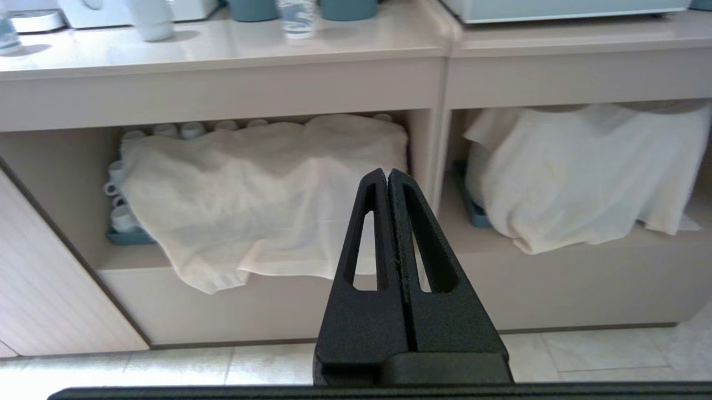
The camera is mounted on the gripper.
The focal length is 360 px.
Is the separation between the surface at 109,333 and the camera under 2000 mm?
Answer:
Yes
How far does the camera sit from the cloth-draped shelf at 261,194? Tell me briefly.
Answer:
About 853 mm.
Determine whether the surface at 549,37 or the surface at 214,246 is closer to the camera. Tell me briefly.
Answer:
Should be the surface at 549,37.
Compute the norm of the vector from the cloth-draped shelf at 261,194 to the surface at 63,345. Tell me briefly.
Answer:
Looks like 825 mm.
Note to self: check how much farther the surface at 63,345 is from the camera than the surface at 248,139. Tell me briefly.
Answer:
Roughly 185 mm.
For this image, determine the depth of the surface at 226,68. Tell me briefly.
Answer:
Close to 574 mm.
